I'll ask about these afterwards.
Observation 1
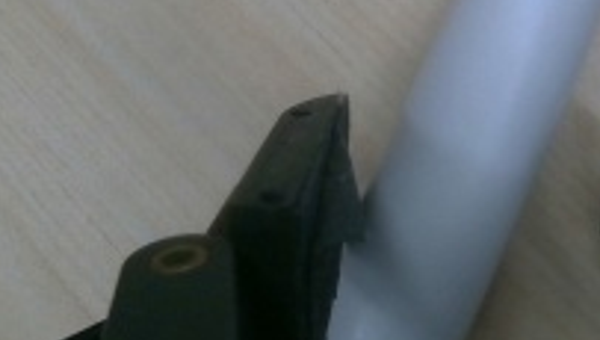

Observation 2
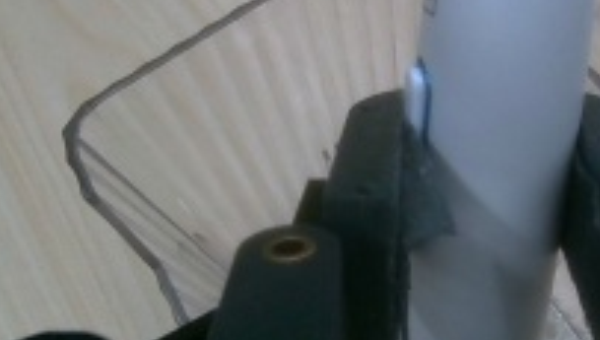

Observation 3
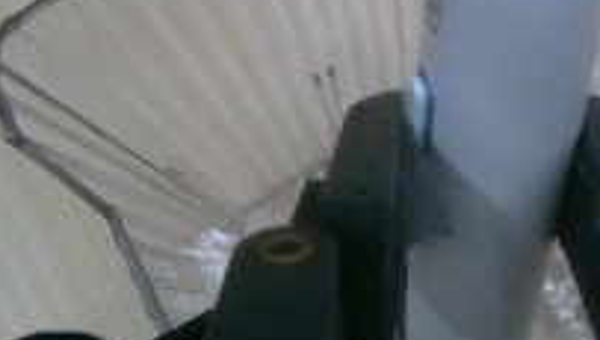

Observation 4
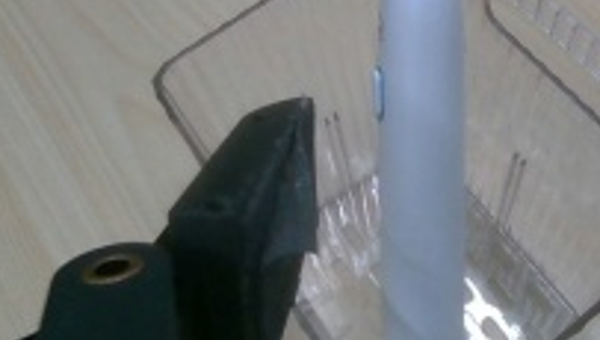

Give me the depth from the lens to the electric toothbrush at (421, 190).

Approx. 5.9 inches

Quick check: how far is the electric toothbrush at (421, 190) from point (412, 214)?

Approx. 0.3 inches

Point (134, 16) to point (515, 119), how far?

Approx. 8.0 inches

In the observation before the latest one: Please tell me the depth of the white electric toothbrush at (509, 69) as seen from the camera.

Approx. 3.1 inches

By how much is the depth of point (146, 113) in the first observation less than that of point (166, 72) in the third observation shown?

2.8 inches

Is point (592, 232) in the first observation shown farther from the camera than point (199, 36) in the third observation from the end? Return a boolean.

False

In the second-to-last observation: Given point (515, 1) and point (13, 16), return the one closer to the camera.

Point (515, 1)

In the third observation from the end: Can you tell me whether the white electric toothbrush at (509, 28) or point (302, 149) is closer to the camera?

The white electric toothbrush at (509, 28)

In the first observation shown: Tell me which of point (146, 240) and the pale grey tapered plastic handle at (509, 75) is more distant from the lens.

Point (146, 240)

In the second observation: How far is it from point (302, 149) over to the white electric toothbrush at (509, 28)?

Approx. 5.8 inches

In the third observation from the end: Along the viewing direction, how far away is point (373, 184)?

Approx. 2.9 inches

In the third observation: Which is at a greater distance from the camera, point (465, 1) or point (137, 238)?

Point (137, 238)

